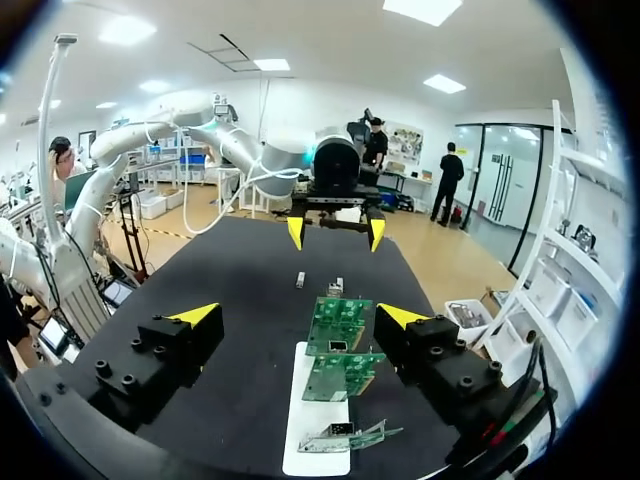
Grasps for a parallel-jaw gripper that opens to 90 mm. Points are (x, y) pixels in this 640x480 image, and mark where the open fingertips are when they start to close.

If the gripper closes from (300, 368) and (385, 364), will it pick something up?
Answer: Yes

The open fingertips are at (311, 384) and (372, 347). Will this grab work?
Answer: No

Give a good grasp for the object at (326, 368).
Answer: [[304, 363], [382, 364]]

